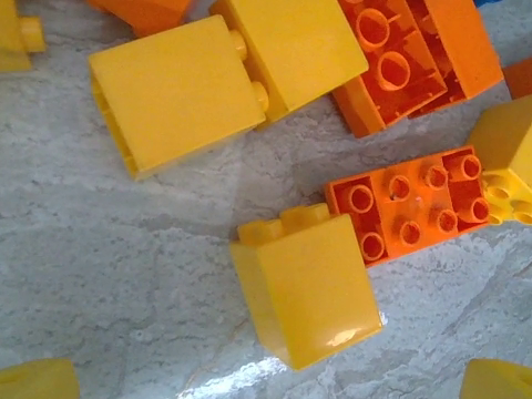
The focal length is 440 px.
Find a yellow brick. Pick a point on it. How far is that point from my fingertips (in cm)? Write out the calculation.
Where the fingertips would meet: pixel (268, 383), depth ≈ 9.3 cm
Yellow brick: pixel (306, 286), depth ≈ 12.6 cm
Ahead = object depth - fingertip depth = 12.6 - 9.3 = 3.3 cm
Right of the fingertips ≈ 1.1 cm
Down from the fingertips ≈ -1.6 cm
Total distance = √(ahead² + right² + down²) = √(3.3² + 1.1² + (-1.6)²) = 3.8 cm
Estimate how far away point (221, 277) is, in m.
0.150
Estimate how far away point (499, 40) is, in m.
0.193
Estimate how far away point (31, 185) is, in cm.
13.1
